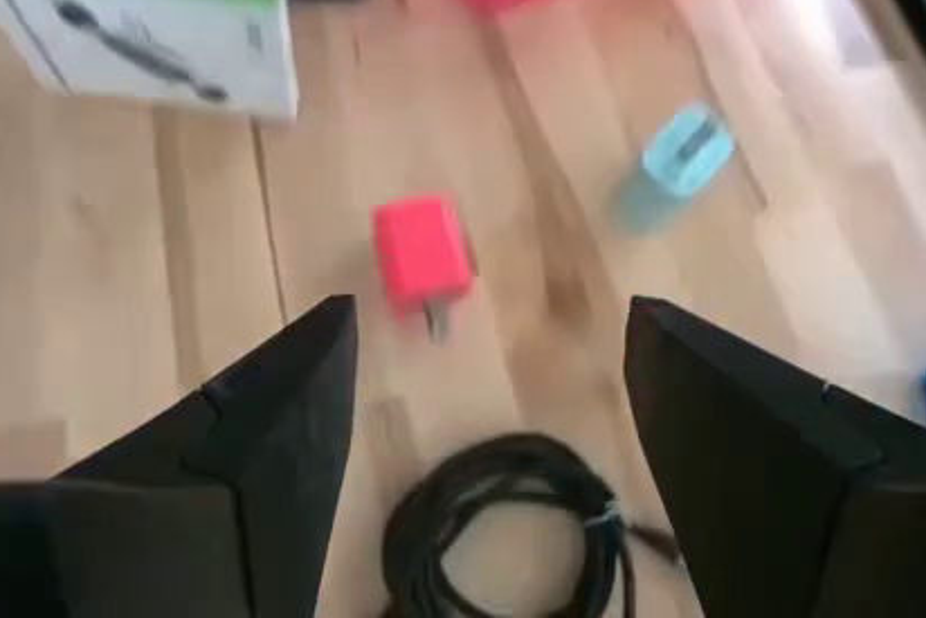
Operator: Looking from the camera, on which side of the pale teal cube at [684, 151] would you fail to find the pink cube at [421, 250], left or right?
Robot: Right.
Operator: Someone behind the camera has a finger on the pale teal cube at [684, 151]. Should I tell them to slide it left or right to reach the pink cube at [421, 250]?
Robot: Left.
